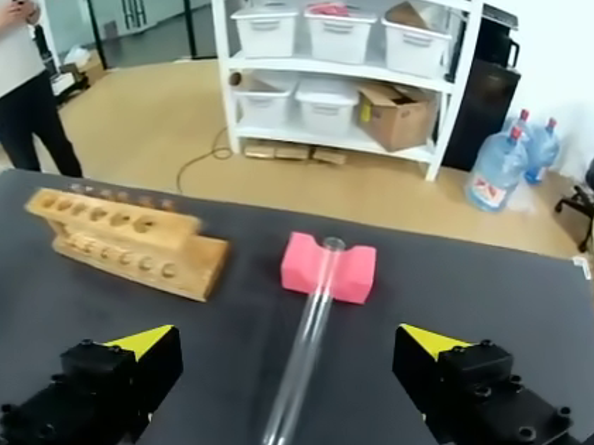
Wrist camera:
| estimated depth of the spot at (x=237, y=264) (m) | 0.30 |
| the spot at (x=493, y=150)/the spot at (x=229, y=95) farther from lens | spot at (x=229, y=95) |
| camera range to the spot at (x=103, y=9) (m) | 2.52 |
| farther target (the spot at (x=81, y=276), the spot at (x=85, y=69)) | spot at (x=85, y=69) |
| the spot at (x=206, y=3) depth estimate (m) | 2.52 |
